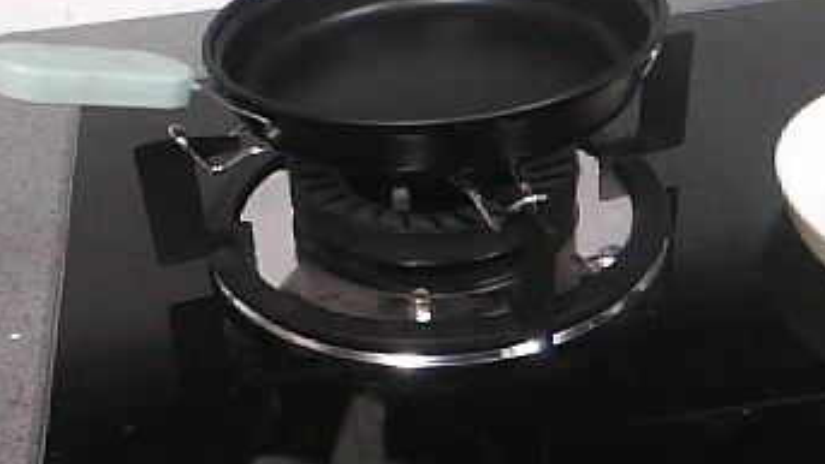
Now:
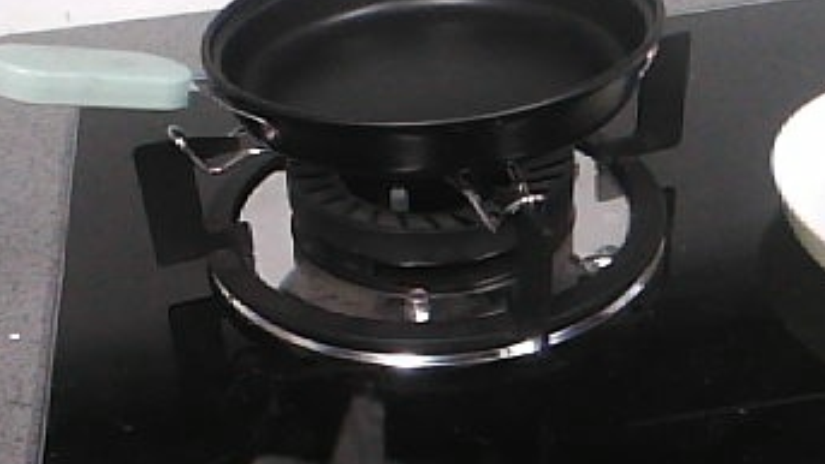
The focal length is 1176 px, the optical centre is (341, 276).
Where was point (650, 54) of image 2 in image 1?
[653, 53]
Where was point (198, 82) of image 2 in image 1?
[199, 81]
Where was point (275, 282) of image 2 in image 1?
[277, 281]
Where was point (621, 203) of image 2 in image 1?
[624, 202]
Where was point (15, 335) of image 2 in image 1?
[16, 335]
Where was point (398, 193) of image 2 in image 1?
[399, 192]
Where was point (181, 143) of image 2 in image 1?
[182, 141]
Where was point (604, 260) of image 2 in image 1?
[607, 260]
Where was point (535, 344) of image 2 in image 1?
[538, 345]
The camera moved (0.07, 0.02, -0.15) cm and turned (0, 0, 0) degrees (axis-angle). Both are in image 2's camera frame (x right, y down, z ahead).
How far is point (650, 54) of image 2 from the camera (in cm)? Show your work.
In image 1: (653, 53)
Lens distortion: small
Without the rotation = (653, 53) rotated by (0, 0, 0) degrees = (653, 53)
Parallax in x = 653 - 650 = 3 px, too small to triangulate
Depth ≈ 40.3 cm
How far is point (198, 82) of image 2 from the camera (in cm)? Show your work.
In image 1: (199, 81)
Lens distortion: small
Without the rotation = (199, 81) rotated by (0, 0, 0) degrees = (199, 81)
Parallax in x = 199 - 198 = 1 px, too small to triangulate
Depth ≈ 40.0 cm
